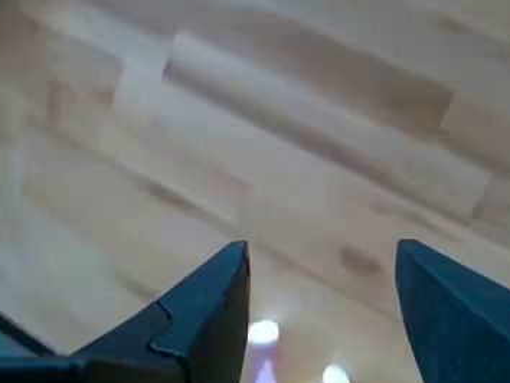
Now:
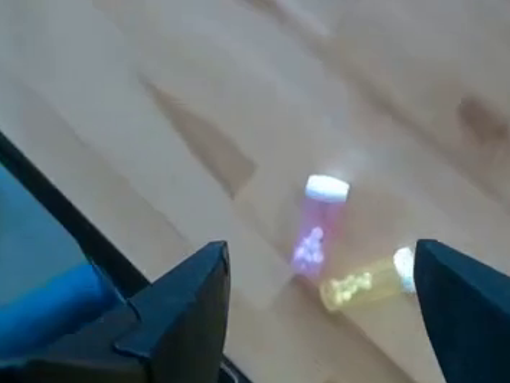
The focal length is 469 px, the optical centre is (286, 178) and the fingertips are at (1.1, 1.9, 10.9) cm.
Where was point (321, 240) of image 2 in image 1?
[272, 369]
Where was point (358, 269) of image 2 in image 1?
out of view
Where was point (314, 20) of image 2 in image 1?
[224, 212]
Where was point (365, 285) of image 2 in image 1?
out of view
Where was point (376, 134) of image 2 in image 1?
[287, 285]
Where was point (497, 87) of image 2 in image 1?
[361, 235]
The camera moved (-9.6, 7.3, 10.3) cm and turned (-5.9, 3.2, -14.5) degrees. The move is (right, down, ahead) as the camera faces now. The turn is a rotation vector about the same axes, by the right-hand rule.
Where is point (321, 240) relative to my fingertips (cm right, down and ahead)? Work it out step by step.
Same point in image 1: (272, 369)
Lens distortion: small
With the camera's turn undone = (272, 369) rotated by (5.9, -3.2, 14.5) degrees = (207, 304)
Shift in x = 207 - 321 = -114 px
Pixels from centre = 207 - 286 = -79 px
Depth = (focal length * move right - pixels from centre * move ahead) / shift = (469 * (-9.6) - (-79) * 10.3) / (-114) = (-4502.4 - (-813.7)) / (-114) = -3688.7 / (-114) = 32.4 cm
Right of the camera = (x - centre x) * depth / focal length = (321 - 286) * 32.4 / 469 = 2.4 cm
Down from the camera = (y - centre y) * depth / focal length = (240 - 178) * 32.4 / 469 = 4.3 cm
Offset = (right, down, depth) - fingertips = (2.4, 4.3, 32.4) - (1.1, 1.9, 10.9) = (1.3, 2.4, 21.5) cm
Would the fingertips close on that exact spot? no
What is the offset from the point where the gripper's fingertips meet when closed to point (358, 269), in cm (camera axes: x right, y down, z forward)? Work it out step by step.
Same point in image 1: out of view, so can't triangulate
Estimated depth: about 31.8 cm
Right of the camera = (x - centre x) * depth / focal length = (358 - 286) * 31.8 / 469 = 4.9 cm
Down from the camera = (y - centre y) * depth / focal length = (269 - 178) * 31.8 / 469 = 6.2 cm
Offset = (right, down, depth) - fingertips = (4.9, 6.2, 31.8) - (1.1, 1.9, 10.9) = (3.8, 4.3, 20.9) cm
Would the fingertips close on that exact spot? no
